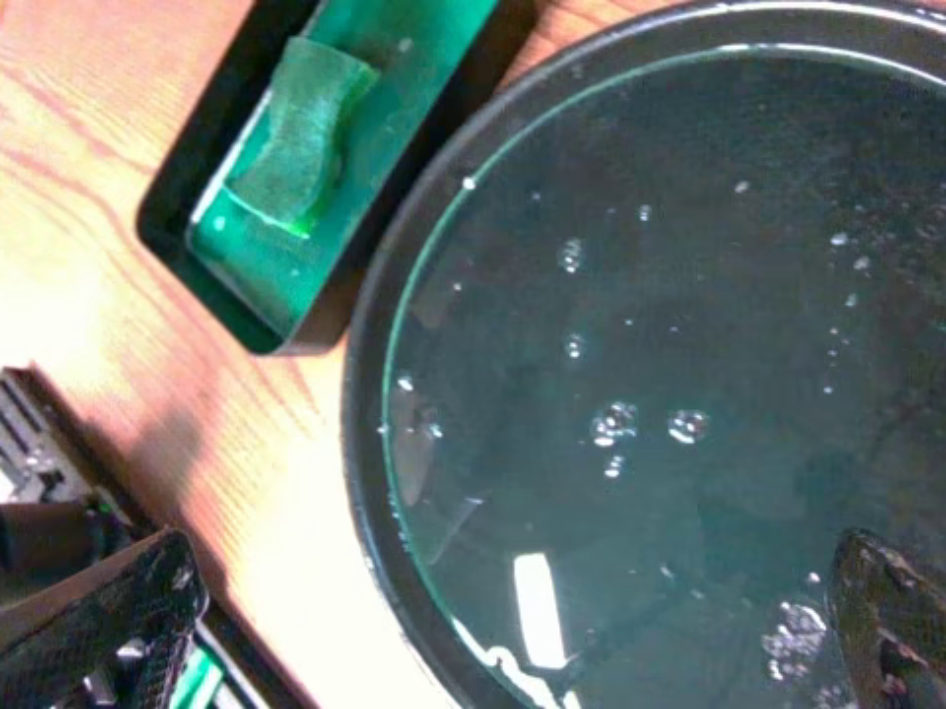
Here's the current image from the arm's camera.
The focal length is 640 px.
With respect to the fingers, the tray at (763, 296) is located on the right.
Along where the gripper points, the separation between its tips and the tray at (763, 296) is 7 inches.
